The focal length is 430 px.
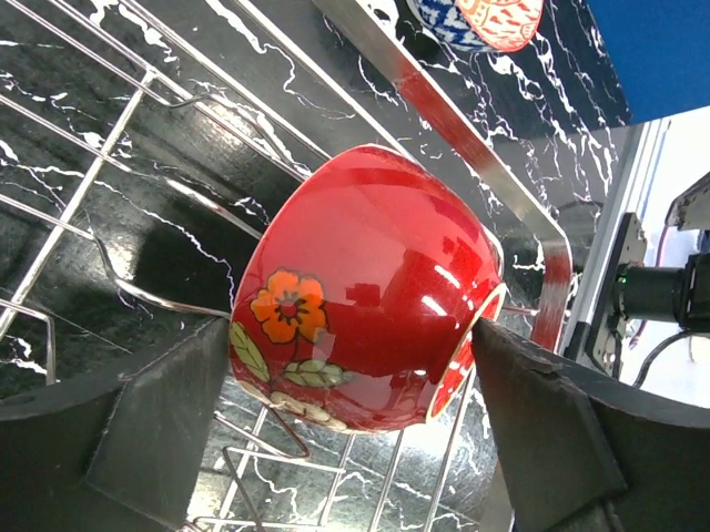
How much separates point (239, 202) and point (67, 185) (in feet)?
0.24

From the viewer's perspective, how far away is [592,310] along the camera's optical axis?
48.1 cm

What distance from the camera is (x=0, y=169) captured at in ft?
0.53

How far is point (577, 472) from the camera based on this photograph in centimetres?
6.8

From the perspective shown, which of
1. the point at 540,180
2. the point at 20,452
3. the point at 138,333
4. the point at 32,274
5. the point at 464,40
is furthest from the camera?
the point at 540,180

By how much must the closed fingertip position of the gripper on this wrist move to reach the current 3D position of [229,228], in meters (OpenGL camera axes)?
(-0.062, 0.040, -0.068)

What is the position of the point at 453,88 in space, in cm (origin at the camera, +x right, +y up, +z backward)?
(7.3, 13.7, -32.4)

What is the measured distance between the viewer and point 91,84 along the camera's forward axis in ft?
0.58

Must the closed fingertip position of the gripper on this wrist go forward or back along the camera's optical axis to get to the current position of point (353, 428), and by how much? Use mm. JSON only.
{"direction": "back", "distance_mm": 19}

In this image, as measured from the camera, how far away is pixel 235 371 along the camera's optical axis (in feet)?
0.43

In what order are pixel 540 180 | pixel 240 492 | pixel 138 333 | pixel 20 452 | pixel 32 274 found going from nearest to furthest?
pixel 20 452 → pixel 32 274 → pixel 138 333 → pixel 240 492 → pixel 540 180

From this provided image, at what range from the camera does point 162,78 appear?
0.642ft

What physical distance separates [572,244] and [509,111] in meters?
0.17

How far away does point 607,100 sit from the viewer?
0.50 metres

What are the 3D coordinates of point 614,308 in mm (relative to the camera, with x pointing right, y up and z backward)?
(298, -45, -496)

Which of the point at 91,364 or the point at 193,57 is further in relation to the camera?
the point at 193,57

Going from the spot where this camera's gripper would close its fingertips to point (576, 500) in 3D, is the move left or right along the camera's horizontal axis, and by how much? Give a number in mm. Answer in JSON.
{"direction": "right", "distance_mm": 39}

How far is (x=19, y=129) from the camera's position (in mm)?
164

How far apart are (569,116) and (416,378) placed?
42.2 centimetres

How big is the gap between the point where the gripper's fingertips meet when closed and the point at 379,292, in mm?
37

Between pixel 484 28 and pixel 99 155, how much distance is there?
0.27 m

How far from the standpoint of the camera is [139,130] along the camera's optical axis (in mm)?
190

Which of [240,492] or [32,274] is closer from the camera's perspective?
[32,274]

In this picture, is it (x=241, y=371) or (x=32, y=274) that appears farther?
(x=32, y=274)

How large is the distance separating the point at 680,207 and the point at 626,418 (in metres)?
0.17

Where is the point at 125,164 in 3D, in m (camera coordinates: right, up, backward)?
(-0.101, 0.046, -0.188)

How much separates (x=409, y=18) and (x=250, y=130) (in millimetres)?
152
